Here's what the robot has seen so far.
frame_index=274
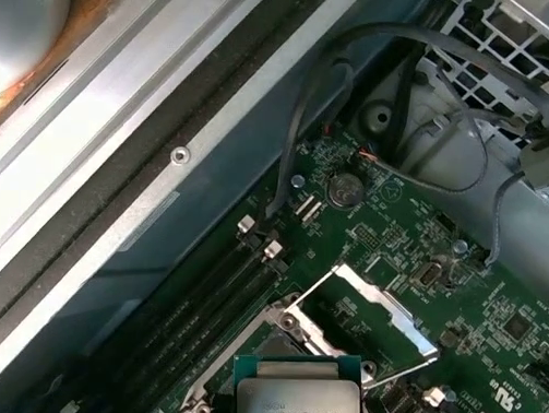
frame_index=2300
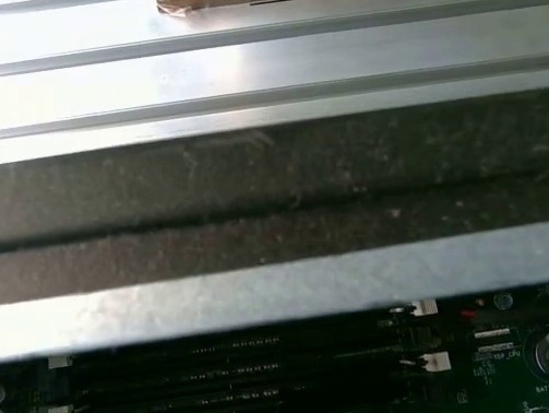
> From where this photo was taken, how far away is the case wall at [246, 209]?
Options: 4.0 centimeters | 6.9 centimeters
4.0 centimeters
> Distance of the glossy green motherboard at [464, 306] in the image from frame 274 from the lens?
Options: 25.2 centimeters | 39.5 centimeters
25.2 centimeters
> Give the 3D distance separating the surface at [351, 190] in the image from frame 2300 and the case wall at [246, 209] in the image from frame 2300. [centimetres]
1.0 centimeters.
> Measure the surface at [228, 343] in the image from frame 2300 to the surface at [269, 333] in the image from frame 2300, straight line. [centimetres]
1.7 centimeters.
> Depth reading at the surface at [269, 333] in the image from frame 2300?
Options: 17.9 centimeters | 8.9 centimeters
17.9 centimeters
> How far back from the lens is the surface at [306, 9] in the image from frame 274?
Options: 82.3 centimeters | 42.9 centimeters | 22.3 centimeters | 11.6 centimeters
11.6 centimeters
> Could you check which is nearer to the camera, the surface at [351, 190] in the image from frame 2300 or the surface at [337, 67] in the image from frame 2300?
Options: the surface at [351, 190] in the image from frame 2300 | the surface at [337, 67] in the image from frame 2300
the surface at [351, 190] in the image from frame 2300
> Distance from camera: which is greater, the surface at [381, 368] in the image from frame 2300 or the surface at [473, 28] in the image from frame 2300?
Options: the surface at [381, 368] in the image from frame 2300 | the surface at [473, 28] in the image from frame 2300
the surface at [473, 28] in the image from frame 2300
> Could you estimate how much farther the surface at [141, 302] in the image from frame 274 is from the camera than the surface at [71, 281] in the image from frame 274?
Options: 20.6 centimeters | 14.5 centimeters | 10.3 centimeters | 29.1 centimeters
14.5 centimeters
